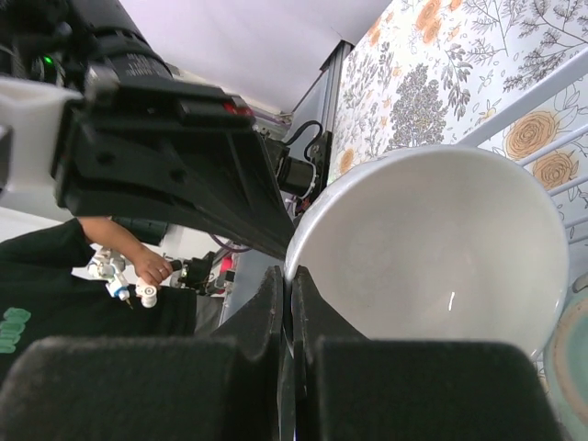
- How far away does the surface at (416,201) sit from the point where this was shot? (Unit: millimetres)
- Around 167 mm
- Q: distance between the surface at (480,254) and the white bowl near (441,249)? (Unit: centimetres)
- Around 1.8 cm
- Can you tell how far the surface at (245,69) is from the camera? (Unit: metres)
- Around 0.839 m
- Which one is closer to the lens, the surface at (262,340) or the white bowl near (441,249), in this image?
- The surface at (262,340)
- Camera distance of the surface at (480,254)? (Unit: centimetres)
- Around 17.3 cm
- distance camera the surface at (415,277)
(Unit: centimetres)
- Around 18.4 cm
